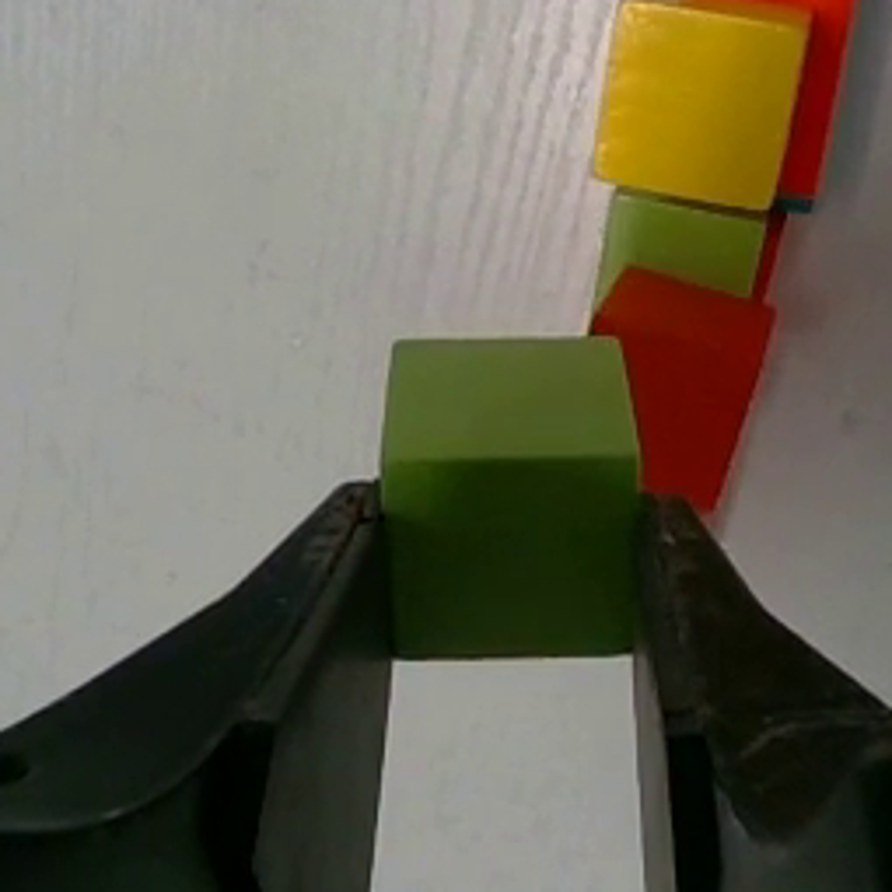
Q1. If this picture were rotated 90 degrees counterclockwise, which of the lime-green cube @ (512,456) or the yellow cube @ (708,64) would be further left? Return JSON.
A1. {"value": "the yellow cube"}

Q2. From the viewpoint of someone standing in front of the camera but facing toward the lens, on which side, right or left, does the yellow cube @ (708,64) sit relative to the lime-green cube @ (512,456)? Return JSON.
A2. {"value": "left"}

Q3. If the lime-green cube @ (512,456) and the red cube @ (690,337) were packed into a tray keeping their left-to-right order from the photo, which end would the red cube @ (690,337) go in, left or right? Return JSON.
A3. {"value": "right"}

Q4. To drop the yellow cube @ (708,64) out of the shot soonest, which way should the camera pan, right or left? Return JSON.
A4. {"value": "left"}

Q5. Stretching a string straight from the camera to each, which of the red cube @ (690,337) or the lime-green cube @ (512,456) needs less string? Return JSON.
A5. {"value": "the lime-green cube"}

Q6. When rendering a z-buffer whose values increase with distance from the camera, which has the larger value, the lime-green cube @ (512,456) or the red cube @ (690,337)? Return JSON.
A6. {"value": "the red cube"}

